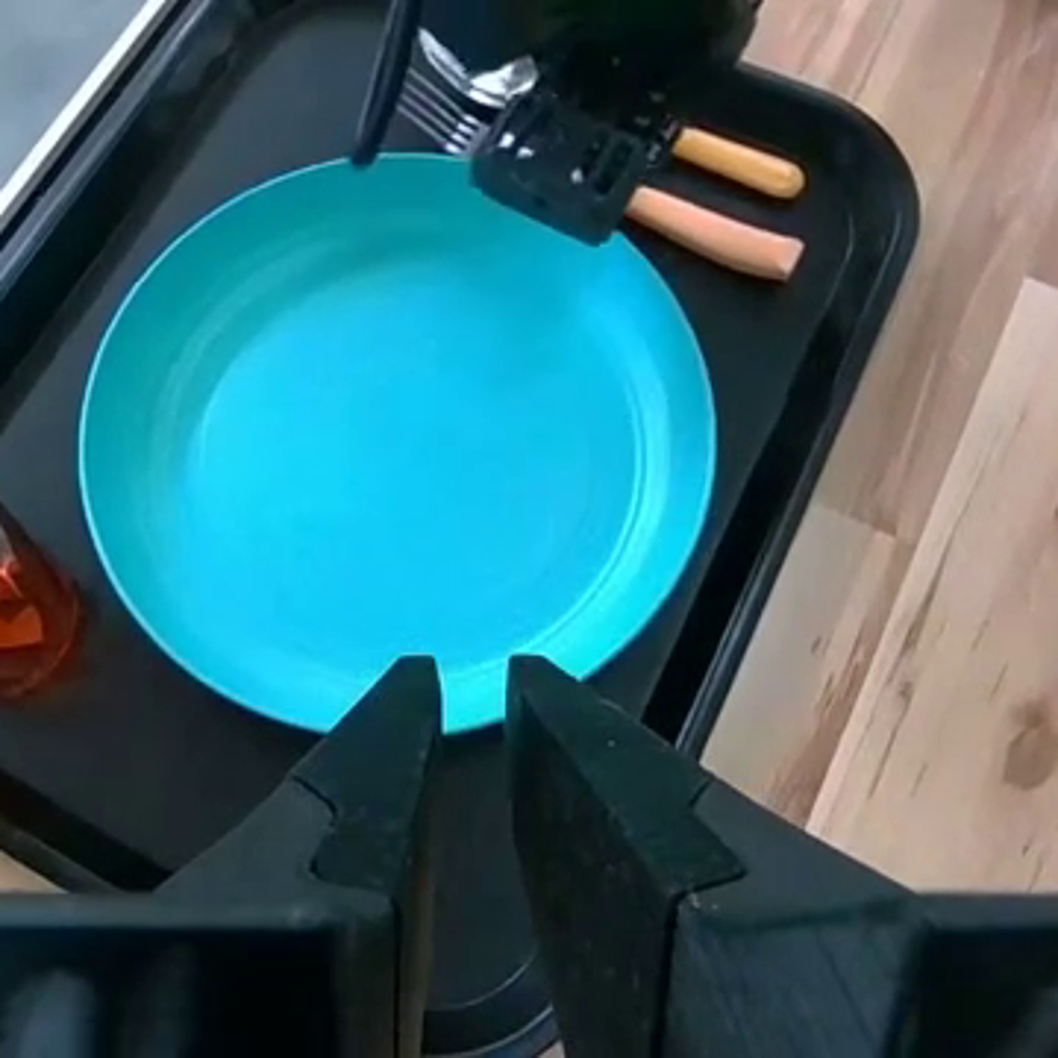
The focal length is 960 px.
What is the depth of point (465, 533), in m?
0.394
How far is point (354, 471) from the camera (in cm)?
40.6
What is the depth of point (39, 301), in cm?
43.5
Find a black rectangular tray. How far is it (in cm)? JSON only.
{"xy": [98, 777], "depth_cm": 37.3}
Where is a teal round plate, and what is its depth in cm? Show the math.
Position in the image: (398, 412)
Opposite edges: (111, 323), (674, 584)
Size in the image = √((674 - 111)² + (584 - 323)²) = 621 px
True size ≈ 25.4 cm
Depth = focal length · true size / size in the image = 960 · 25.4 / 621 = 39.3 cm
